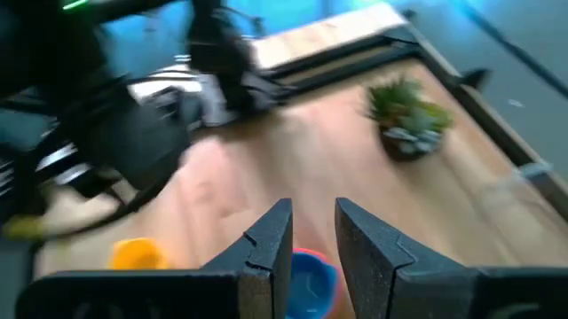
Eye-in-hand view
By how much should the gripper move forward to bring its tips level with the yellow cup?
That'd be 22.1 cm.
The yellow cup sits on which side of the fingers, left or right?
Left, I think.
